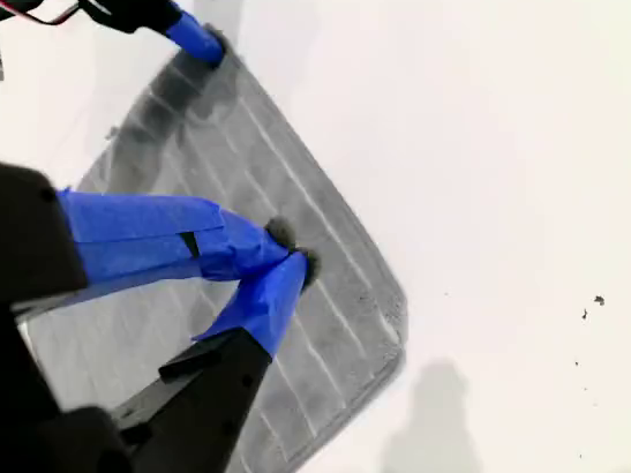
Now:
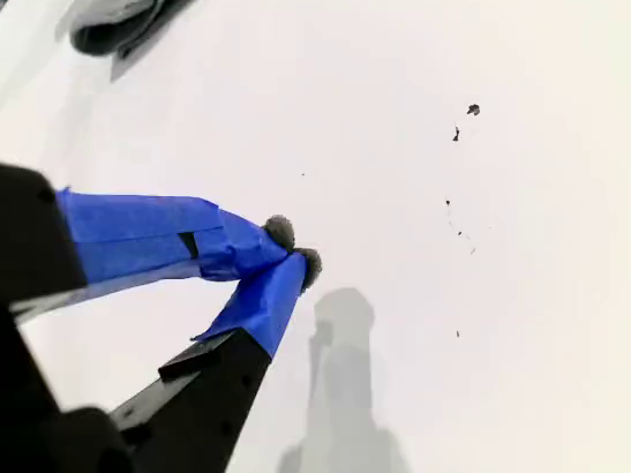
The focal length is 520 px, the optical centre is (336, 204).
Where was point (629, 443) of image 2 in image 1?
out of view
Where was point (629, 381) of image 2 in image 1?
out of view
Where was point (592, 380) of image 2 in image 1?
out of view
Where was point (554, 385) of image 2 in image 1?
out of view
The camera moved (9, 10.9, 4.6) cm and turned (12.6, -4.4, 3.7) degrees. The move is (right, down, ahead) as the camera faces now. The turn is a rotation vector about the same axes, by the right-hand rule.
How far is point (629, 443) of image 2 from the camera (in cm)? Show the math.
In image 1: out of view, so can't triangulate
Depth by eye ≈ 9.6 cm
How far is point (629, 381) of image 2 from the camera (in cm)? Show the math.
In image 1: out of view, so can't triangulate
Depth by eye ≈ 9.9 cm
